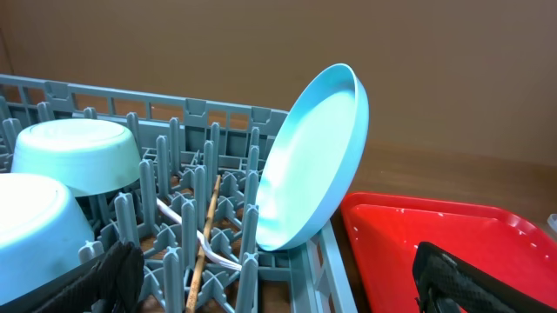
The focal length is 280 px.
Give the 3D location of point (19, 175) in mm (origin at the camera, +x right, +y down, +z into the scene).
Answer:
(-200, 14, 215)

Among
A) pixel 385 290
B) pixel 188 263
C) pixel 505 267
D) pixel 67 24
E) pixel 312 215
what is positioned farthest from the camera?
pixel 67 24

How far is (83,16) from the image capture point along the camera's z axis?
523mm

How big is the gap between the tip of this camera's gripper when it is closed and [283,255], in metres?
0.21

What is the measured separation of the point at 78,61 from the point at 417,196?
0.69m

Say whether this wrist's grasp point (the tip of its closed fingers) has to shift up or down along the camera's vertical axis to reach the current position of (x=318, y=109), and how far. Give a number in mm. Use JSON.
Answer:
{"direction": "up", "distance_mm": 87}

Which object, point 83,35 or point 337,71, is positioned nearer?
point 337,71

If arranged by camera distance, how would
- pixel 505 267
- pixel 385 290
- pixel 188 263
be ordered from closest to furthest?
pixel 188 263, pixel 385 290, pixel 505 267

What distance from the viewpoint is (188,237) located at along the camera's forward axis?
249 millimetres

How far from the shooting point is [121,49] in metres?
0.55

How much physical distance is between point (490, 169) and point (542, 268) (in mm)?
285

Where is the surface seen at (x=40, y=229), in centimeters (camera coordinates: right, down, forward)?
(-15.4, 4.7, 18.0)

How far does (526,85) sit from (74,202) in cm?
77.2

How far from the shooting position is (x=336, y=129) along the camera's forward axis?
26.6 centimetres

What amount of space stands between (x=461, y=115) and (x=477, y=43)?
145 millimetres

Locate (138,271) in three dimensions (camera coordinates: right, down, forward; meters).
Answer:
(-0.047, 0.038, 0.093)

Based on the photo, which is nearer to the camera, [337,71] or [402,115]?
[337,71]

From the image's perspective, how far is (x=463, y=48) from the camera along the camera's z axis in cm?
53.7

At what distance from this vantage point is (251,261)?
188 mm

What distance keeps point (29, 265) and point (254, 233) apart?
6.05 inches

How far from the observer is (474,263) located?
34.6 centimetres

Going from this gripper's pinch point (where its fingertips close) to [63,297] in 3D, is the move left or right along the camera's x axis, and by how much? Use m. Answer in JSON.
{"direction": "left", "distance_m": 0.047}

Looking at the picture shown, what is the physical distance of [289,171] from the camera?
0.33 metres

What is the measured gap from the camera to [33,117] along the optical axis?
1.350 feet

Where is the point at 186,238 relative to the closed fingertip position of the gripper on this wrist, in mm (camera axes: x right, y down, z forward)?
(-81, 39, 154)

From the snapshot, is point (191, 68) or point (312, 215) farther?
point (191, 68)

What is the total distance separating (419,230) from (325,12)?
0.40 metres
